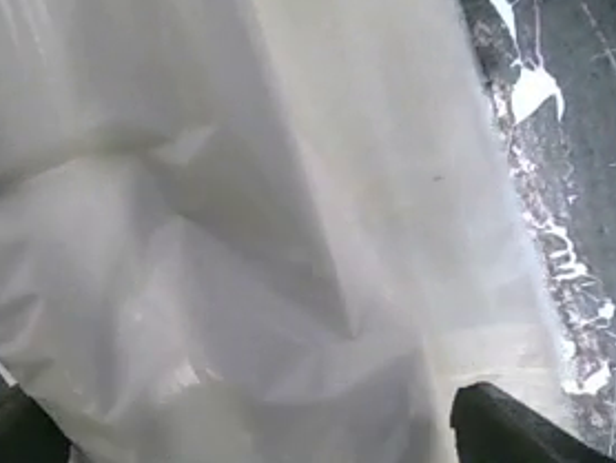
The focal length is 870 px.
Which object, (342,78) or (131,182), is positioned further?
(342,78)

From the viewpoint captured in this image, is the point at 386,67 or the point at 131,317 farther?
the point at 386,67

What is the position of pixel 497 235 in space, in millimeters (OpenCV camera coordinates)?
(35, 1, 164)

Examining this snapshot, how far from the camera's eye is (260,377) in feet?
0.42

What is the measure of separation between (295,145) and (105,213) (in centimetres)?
3.3

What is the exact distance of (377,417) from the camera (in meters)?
0.14

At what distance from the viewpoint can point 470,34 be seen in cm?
15.6

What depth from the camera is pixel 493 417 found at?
0.12 m

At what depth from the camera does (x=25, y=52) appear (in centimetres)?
13.4

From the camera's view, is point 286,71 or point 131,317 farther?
point 286,71

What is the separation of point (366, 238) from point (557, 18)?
0.05 m

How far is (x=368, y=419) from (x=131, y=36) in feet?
0.23

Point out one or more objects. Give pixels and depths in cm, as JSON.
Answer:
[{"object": "trash bags", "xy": [167, 187], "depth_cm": 13.3}]

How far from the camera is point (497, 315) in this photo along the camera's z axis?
16.7 cm

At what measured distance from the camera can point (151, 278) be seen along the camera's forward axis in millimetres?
128

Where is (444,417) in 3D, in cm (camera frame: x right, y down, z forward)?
(2.5, 3.4, 15.6)

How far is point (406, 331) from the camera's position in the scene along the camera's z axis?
0.503ft
